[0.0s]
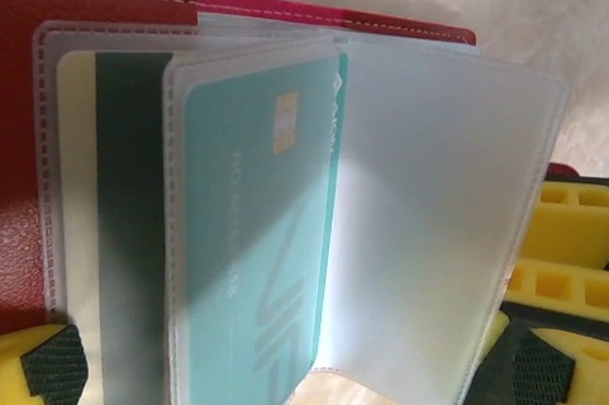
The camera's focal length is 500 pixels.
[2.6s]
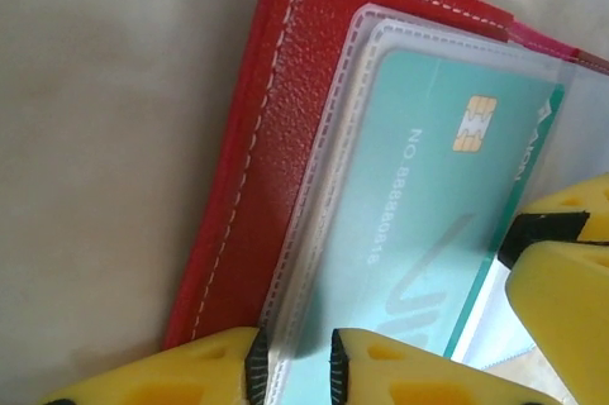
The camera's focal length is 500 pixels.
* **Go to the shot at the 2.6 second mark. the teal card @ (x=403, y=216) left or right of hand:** right
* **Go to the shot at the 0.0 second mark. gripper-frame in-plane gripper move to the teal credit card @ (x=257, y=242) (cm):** 0.8 to the left and 1.6 up
